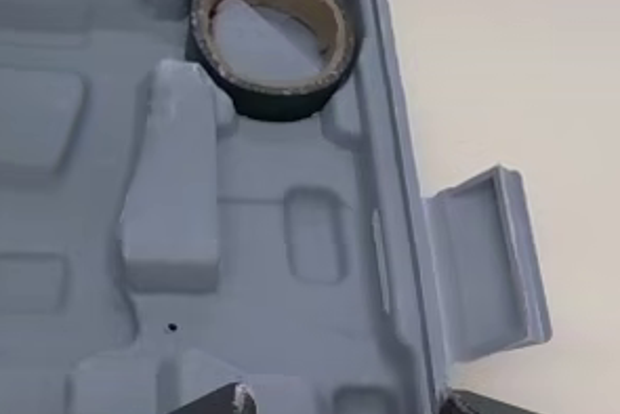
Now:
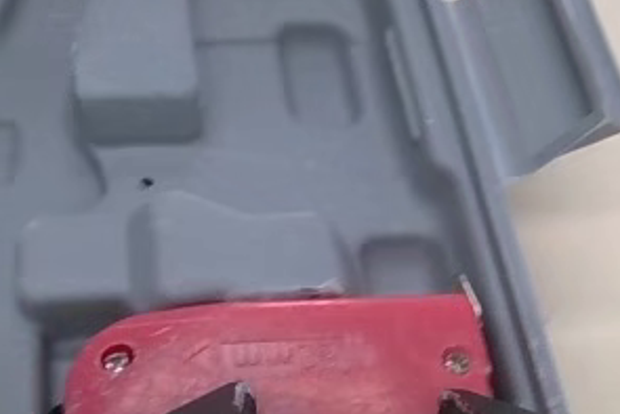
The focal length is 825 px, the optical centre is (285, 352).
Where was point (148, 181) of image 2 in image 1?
[173, 326]
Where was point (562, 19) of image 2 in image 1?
[507, 247]
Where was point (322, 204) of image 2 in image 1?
[307, 356]
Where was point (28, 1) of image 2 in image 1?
[82, 146]
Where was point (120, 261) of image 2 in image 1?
[149, 400]
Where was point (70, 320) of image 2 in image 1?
out of view
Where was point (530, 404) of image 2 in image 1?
out of view
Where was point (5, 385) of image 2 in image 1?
out of view
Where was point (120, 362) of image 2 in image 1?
out of view
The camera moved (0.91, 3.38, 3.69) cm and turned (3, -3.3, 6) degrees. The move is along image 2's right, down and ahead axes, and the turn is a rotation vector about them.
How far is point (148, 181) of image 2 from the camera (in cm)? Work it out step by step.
Match in image 1: (173, 326)
Lens distortion: small
Without the rotation = (173, 326) rotated by (-3, 3.3, -6) degrees = (221, 378)
Shift in y = 378 - 181 = 197 px
Pixels from centre = 378 - 352 = 26 px
Depth = (focal length * move down - pixels from centre * move ahead) / shift = (825 * 3.38 - 26 * 3.69) / 197 = (2788.5 - 95.94) / 197 = 2692.56 / 197 = 13.7 cm
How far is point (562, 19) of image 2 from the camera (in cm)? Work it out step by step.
Match in image 1: (507, 247)
Lens distortion: small
Without the rotation = (507, 247) rotated by (-3, 3.3, -6) degrees = (547, 264)
Shift in y = 264 - 19 = 245 px
Pixels from centre = 264 - 352 = -88 px
Depth = (focal length * move down - pixels from centre * move ahead) / shift = (825 * 3.38 - (-88) * 3.69) / 245 = (2788.5 - (-324.72)) / 245 = 3113.22 / 245 = 12.7 cm
